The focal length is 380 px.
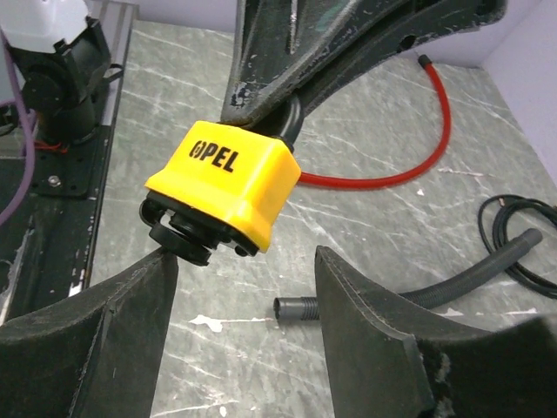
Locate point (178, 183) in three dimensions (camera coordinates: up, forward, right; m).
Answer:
(0.009, 0.127, -0.034)

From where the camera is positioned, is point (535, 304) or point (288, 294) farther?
point (535, 304)

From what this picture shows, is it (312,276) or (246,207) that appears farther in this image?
(312,276)

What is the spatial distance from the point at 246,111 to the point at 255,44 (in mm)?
34

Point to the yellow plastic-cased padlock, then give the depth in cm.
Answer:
(224, 183), 12.2 cm

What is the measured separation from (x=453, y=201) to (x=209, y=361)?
0.420m

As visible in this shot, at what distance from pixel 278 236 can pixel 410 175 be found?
0.239 meters

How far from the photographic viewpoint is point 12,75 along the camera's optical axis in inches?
13.98

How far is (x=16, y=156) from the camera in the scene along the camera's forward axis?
0.425m

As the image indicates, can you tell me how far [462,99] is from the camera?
0.724m

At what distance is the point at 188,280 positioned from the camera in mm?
406

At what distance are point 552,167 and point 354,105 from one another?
35.9cm

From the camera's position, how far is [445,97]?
697 millimetres

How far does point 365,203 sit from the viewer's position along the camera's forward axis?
1.731ft

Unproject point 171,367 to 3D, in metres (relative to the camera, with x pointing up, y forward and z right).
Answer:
(-0.153, 0.357, -0.103)

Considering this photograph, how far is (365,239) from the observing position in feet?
1.627

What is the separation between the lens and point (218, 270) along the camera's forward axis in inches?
16.59

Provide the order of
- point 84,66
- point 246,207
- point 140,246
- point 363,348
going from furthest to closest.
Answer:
point 140,246, point 84,66, point 246,207, point 363,348
